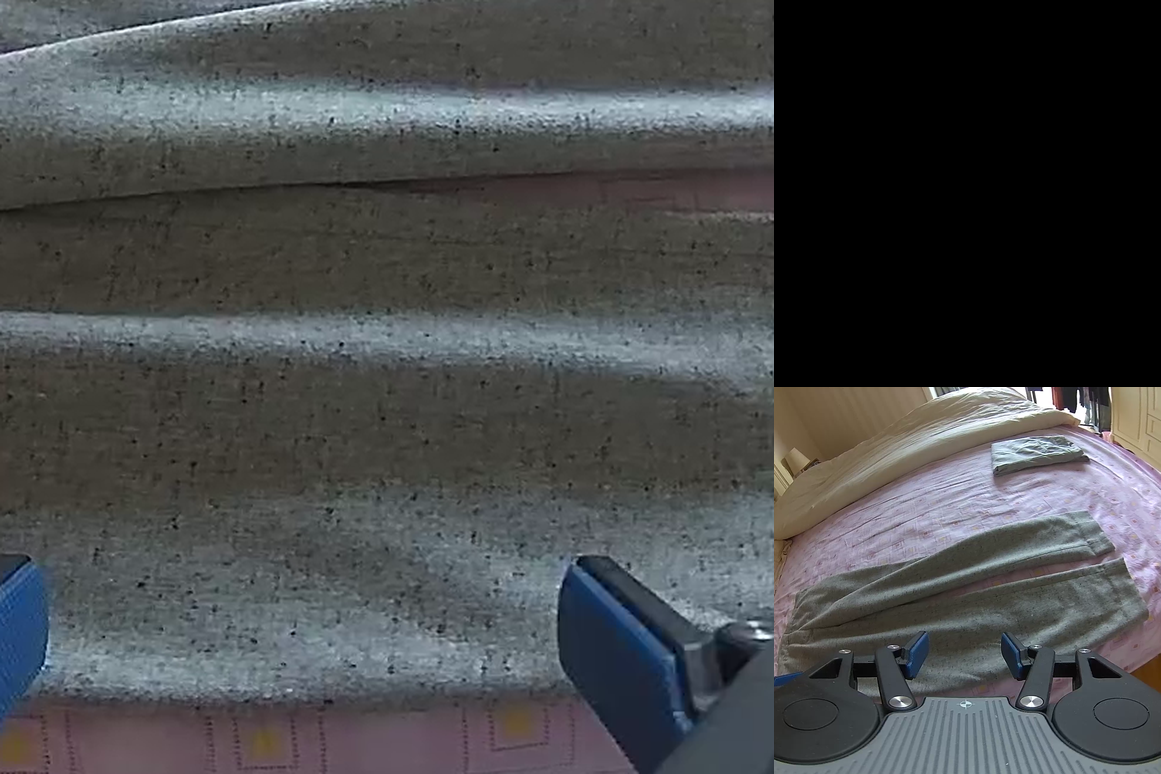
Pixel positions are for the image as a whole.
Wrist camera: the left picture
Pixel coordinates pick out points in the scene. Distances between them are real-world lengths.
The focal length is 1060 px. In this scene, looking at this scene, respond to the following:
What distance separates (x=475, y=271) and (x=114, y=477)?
0.14 m

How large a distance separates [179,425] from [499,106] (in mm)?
160

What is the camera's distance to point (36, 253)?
1.202 feet

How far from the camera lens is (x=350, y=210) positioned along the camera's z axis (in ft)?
1.23

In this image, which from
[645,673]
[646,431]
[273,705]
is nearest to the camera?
[645,673]

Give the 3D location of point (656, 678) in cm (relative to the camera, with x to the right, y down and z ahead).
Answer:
(2.9, 3.1, 10.8)

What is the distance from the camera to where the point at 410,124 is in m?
0.36

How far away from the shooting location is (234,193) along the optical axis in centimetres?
37.6

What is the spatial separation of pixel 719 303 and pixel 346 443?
143 millimetres

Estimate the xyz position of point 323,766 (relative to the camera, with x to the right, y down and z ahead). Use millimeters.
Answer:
(-19, 118, 315)

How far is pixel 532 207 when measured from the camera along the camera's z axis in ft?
1.22

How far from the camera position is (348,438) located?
13.64 inches

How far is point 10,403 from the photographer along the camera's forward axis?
0.34 m

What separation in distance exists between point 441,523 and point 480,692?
57 mm

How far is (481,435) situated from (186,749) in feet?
0.46

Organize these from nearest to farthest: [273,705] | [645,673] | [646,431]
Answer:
[645,673]
[273,705]
[646,431]

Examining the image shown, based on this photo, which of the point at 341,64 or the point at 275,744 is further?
the point at 341,64

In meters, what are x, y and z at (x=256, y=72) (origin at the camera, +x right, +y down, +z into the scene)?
(-0.047, -0.116, 0.378)

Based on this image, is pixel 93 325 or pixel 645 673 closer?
pixel 645 673

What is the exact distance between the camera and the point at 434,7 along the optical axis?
38.5cm

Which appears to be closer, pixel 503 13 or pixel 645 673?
pixel 645 673

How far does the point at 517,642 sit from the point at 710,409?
0.342ft

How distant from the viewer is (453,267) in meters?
0.37
